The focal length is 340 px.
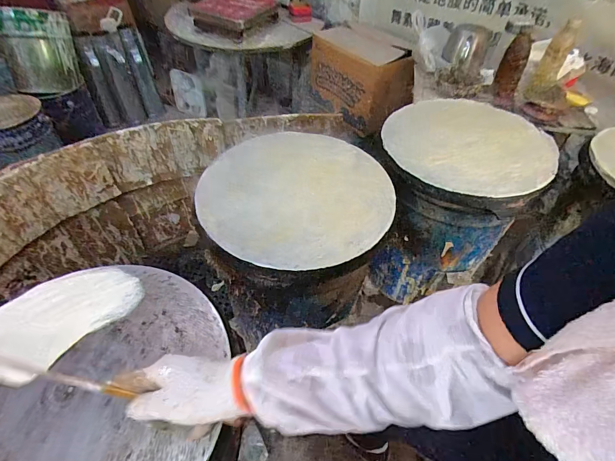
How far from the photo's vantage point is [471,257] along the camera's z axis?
0.883 meters

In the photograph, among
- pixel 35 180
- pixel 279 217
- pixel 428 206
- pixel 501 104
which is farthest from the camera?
pixel 501 104

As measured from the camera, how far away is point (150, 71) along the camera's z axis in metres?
2.278

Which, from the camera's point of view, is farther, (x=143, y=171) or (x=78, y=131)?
(x=78, y=131)

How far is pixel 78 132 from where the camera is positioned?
1964 mm

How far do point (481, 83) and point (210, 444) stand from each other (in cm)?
123.4

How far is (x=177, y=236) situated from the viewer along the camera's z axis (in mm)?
1341

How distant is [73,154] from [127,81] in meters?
1.531

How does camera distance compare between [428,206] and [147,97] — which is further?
[147,97]

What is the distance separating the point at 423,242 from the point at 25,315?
0.806m

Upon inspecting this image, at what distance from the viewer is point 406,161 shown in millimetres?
767

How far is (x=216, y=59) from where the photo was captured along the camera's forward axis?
2.275m

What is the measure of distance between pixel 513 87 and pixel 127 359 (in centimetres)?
130.7

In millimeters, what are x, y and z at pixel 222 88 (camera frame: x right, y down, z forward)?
(-629, -1050, 2467)

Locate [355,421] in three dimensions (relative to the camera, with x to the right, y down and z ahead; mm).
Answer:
(47, 191, 334)

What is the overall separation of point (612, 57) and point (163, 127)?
1.567 metres

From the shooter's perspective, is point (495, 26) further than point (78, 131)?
No

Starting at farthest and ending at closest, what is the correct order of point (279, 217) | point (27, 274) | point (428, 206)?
1. point (27, 274)
2. point (428, 206)
3. point (279, 217)

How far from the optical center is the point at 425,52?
1.216 metres

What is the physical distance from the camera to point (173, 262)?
4.546ft

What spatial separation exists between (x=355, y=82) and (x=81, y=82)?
5.593 feet

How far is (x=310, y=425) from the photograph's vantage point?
340 millimetres

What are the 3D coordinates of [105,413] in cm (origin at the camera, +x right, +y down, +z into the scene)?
(-25.0, 22.7, 41.5)
